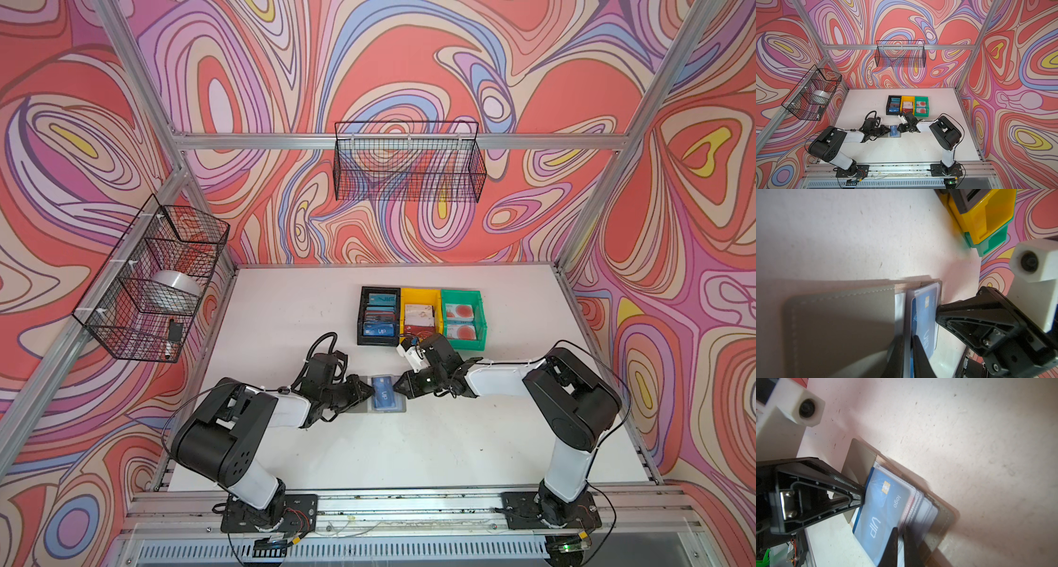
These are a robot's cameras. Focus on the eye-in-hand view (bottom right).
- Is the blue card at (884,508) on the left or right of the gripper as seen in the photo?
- Looks like left.
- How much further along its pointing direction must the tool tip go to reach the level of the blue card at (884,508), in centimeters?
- I'd say 1.7 centimeters.
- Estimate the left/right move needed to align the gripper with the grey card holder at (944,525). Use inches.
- I'd say 1.4 inches to the right.
